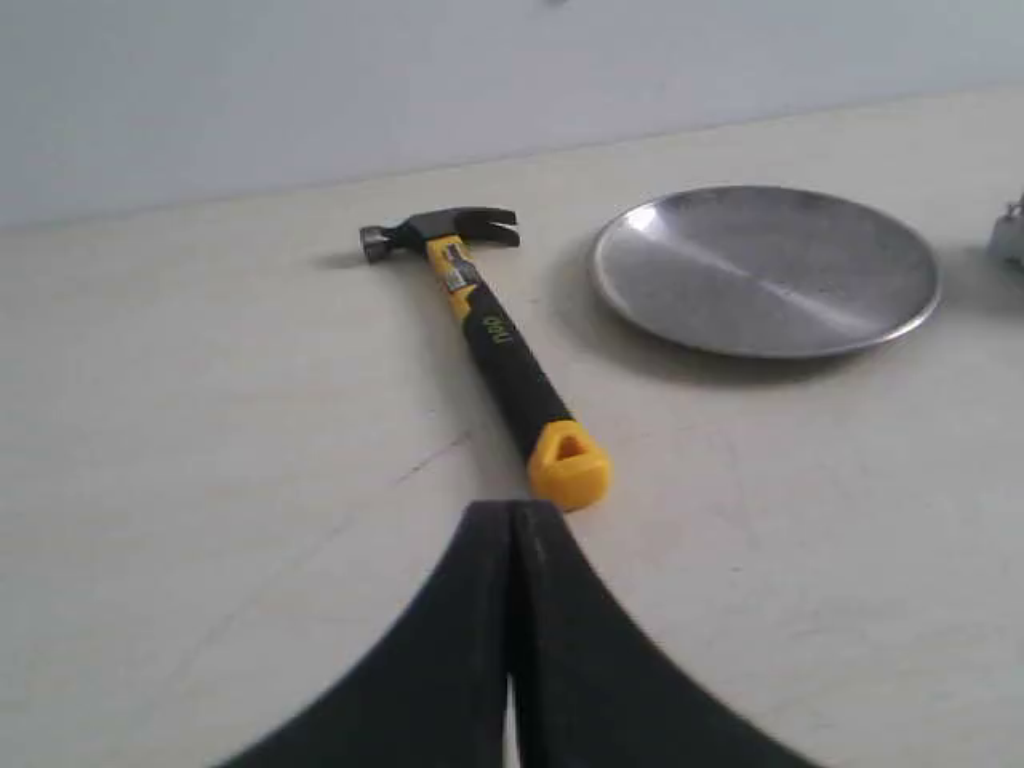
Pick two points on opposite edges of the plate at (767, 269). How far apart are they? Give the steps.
True size ≈ 19.4 cm
Edge pixels: (592, 272), (938, 272)
Size in pixels = 938 − 592 = 346 px
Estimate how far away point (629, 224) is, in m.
0.536
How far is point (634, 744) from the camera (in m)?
0.061
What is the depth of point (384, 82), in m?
0.654
